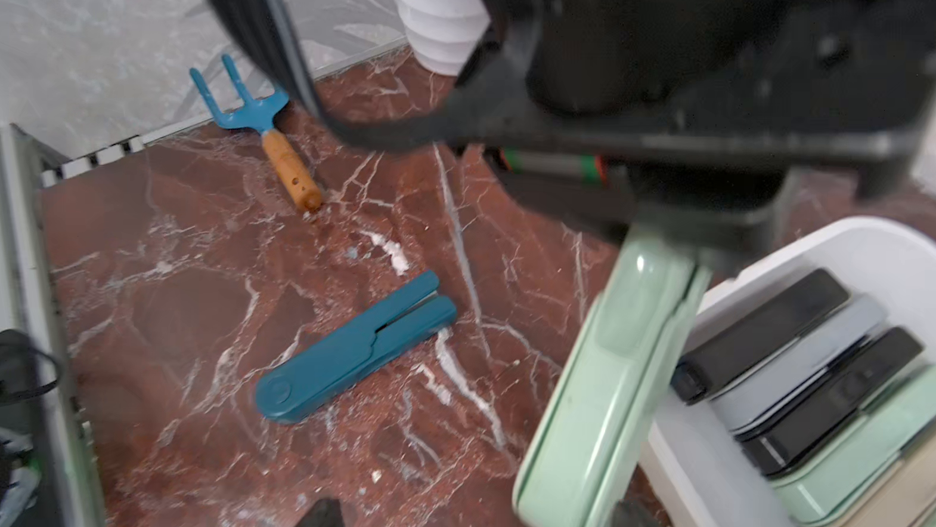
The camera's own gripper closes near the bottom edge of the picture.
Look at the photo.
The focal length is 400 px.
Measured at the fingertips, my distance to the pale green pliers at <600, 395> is 52 mm.
